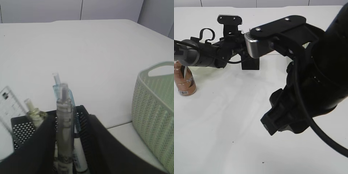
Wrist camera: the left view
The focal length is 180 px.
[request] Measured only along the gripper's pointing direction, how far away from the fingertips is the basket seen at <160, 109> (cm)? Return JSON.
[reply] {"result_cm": 9.9}
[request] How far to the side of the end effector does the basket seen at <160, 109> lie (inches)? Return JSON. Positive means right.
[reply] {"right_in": 4.5}
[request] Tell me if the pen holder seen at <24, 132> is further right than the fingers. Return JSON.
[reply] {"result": false}
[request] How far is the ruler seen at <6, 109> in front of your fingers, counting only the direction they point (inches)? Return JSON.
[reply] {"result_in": 0.7}
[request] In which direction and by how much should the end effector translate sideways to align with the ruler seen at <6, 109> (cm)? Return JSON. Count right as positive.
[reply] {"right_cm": -4.8}
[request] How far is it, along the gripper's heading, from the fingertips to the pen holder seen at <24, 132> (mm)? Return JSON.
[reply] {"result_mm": 26}
